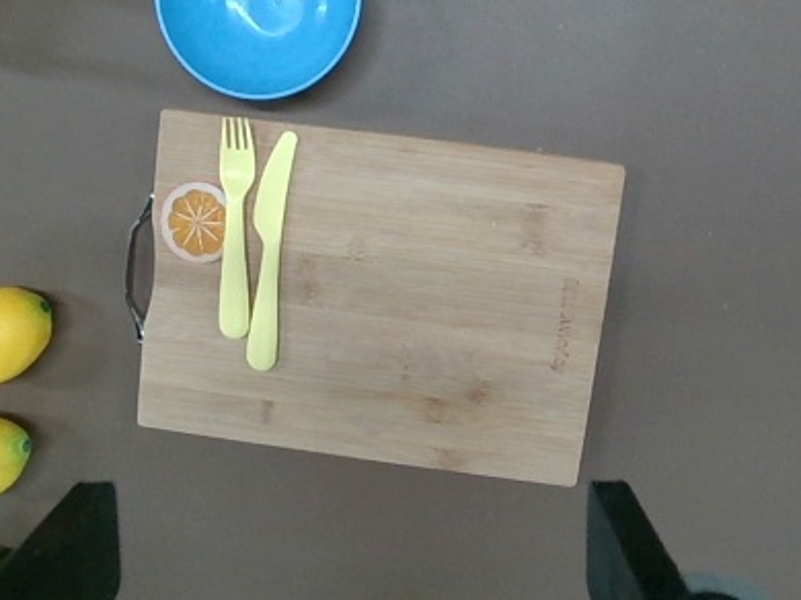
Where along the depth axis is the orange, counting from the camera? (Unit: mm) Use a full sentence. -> From the look of it, the orange is 566 mm from the camera.
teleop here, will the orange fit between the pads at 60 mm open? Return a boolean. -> true
